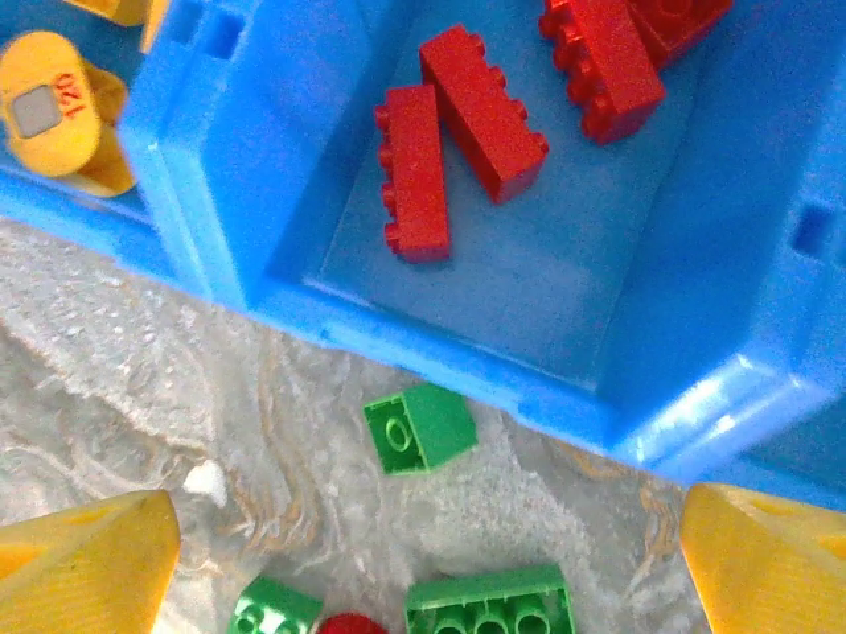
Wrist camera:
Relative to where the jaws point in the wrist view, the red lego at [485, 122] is 55 mm up.
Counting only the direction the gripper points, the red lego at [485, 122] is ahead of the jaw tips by 142 mm.
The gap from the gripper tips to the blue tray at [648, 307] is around 121 mm.
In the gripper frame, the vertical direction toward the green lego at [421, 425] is down.
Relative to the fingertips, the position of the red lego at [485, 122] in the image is higher.
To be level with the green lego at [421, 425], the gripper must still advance 91 mm.
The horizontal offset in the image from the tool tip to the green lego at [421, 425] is 2 mm to the left.
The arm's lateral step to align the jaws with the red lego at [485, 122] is 23 mm to the right.
